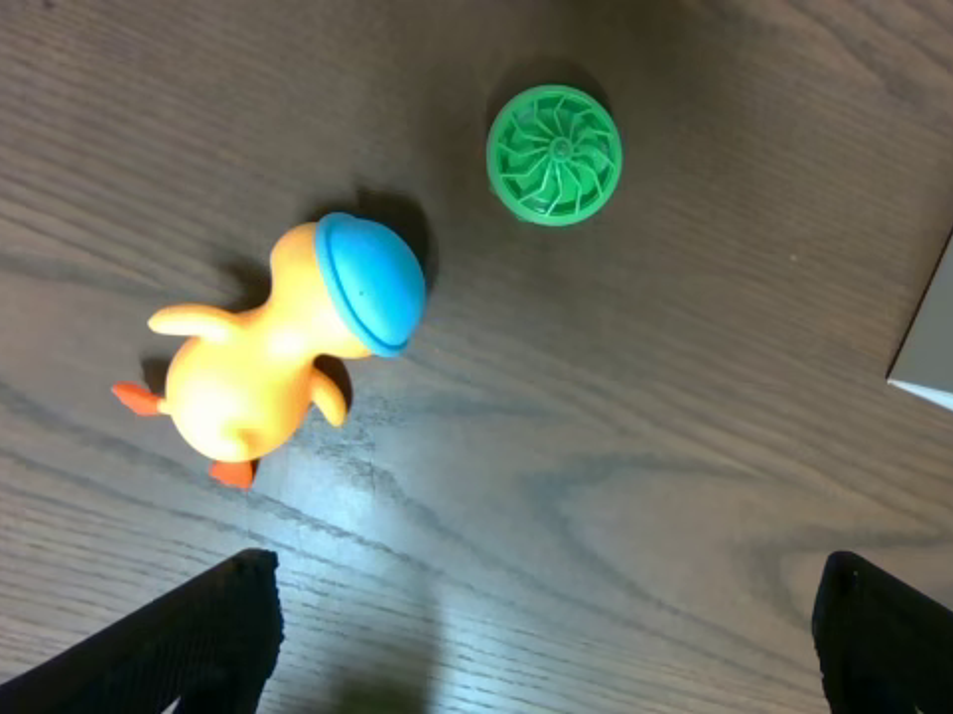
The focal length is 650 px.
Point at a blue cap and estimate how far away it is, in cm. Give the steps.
Position in the image: (368, 264)
Endpoints: (341, 213), (406, 342)
Size in pixels = √((406 - 341)² + (342 - 213)²) = 144 px
Actual size ≈ 5.0 cm
Distance = focal length · actual size / size in pixels = 650 · 5.0 / 144 = 22.6 cm
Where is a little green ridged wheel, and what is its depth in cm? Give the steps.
Position in the image: (554, 151)
Endpoints: (553, 86), (553, 225)
Size in pixels = 225 - 86 = 139 px
Actual size ≈ 5.1 cm
Distance = focal length · actual size / size in pixels = 650 · 5.1 / 139 = 23.8 cm
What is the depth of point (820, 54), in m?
0.28
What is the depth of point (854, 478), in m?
0.30
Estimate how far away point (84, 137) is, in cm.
24.0
